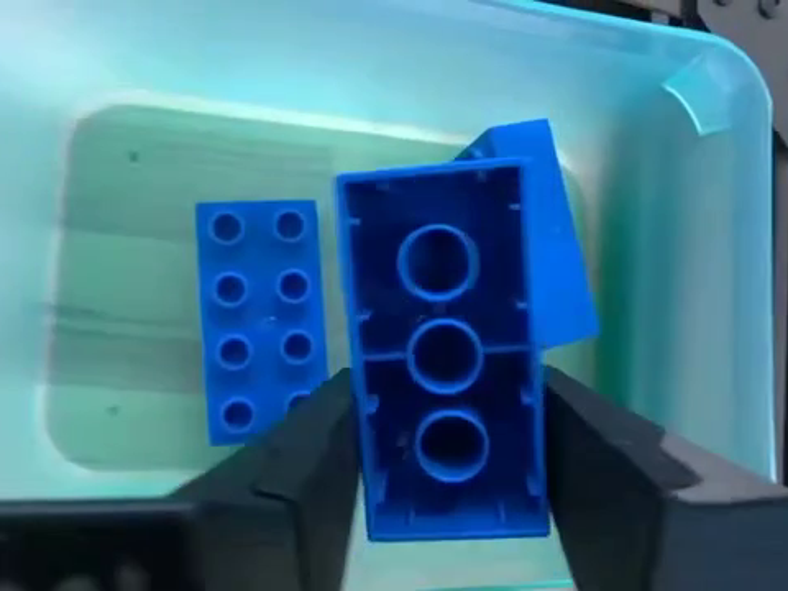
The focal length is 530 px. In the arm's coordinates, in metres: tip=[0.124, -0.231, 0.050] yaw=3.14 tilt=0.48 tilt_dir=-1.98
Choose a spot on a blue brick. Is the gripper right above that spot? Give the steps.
Blue brick: pixel (437, 312)
Going straight down, the gripper lands at: (450, 388)
Offset right in the picture ≈ -0.009 m
Offset up in the picture ≈ 0.014 m
Picture right, in the arm's axes = (cos(yaw), sin(yaw)) = (cos(3.14), sin(3.14)) = (-1.000, 0.002)
Picture up, in the arm's axes = (-sin(yaw), cos(yaw)) = (-0.002, -1.000)
Move = offset right · picture right + offset up · picture up = -0.009 · (-1.000, 0.002) + 0.014 · (-0.002, -1.000) = (0.009, -0.014) m
Goal = tip + move = (0.124, -0.231) + (0.009, -0.014) = (0.133, -0.245) m
Distance to move = √(0.009² + (-0.014)²) = 0.017 m
Lined up (within 0.02 m)? 0.017 < 0.02, so yes
